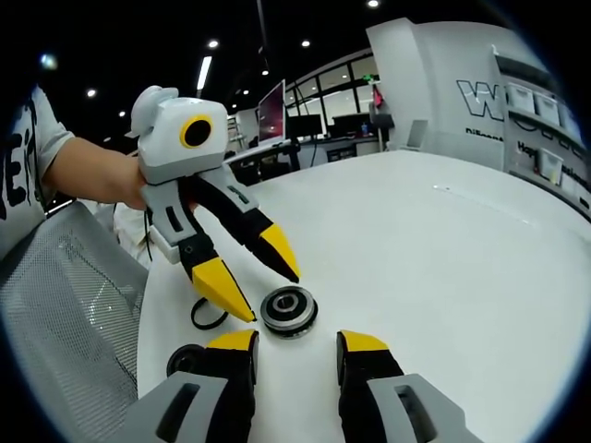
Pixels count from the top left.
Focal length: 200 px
| camera depth of the spot at pixel (332, 236) | 249 millimetres |
| the spot at pixel (411, 338) camera distance | 109 millimetres |
| camera-nearest of the spot at pixel (174, 361) and the spot at pixel (371, 393) | the spot at pixel (371, 393) |
| closer to camera (the spot at pixel (386, 257) vs the spot at pixel (387, 159)) | the spot at pixel (386, 257) |
